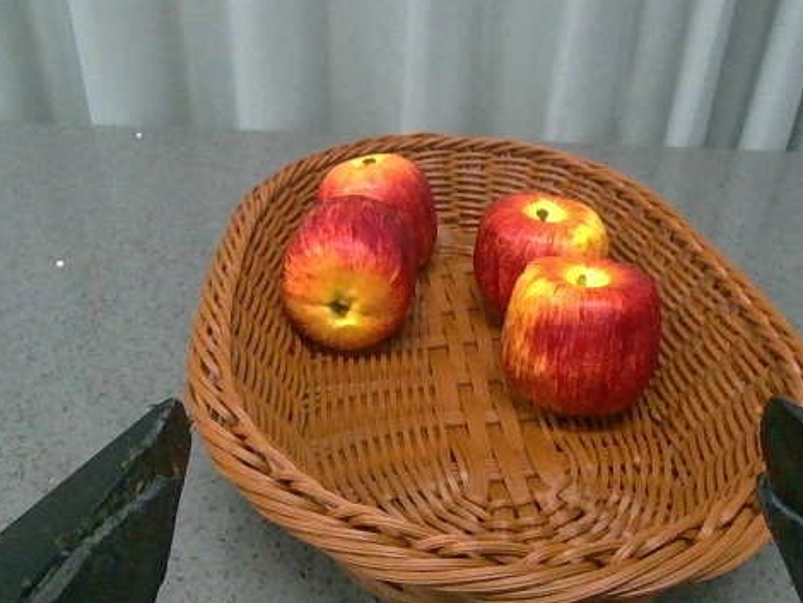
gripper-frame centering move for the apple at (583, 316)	right by 0.06 m, then down by 0.08 m
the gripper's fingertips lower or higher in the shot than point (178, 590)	higher
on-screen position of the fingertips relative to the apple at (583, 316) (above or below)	below
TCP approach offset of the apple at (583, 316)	0.15 m
